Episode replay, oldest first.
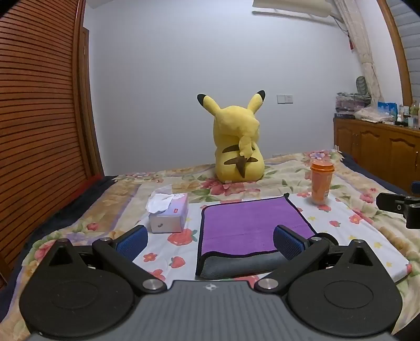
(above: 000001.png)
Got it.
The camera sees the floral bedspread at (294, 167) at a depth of 992 mm.
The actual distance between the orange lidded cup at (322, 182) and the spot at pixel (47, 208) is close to 989 mm.
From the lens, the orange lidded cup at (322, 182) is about 544 mm away.
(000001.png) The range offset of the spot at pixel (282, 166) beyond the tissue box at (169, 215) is 530 mm.
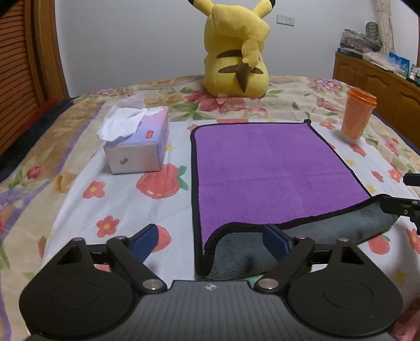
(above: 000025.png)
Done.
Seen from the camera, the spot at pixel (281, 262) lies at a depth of 74 mm.
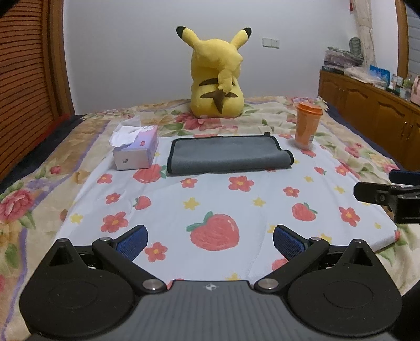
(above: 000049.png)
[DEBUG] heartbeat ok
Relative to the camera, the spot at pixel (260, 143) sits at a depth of 537 mm.
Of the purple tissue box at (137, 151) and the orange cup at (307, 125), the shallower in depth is the purple tissue box.
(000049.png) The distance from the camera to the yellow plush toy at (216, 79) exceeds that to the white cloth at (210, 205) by 367 mm.
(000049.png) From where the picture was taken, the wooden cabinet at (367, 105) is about 1080 mm away.
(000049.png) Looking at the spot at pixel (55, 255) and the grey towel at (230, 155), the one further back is the grey towel at (230, 155).
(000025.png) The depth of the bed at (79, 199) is 250 mm.
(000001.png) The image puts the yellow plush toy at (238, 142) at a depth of 855 mm.
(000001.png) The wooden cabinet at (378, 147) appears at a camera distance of 1144 mm.
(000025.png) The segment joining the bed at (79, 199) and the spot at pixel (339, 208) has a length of 392 mm.
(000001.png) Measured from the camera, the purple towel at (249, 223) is 525 mm away.
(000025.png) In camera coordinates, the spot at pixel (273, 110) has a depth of 552 mm.
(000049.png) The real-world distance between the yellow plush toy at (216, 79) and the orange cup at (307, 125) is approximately 424 mm.
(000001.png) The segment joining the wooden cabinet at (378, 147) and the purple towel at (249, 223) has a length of 1453 mm.
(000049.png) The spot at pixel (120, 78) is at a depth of 1466 mm.
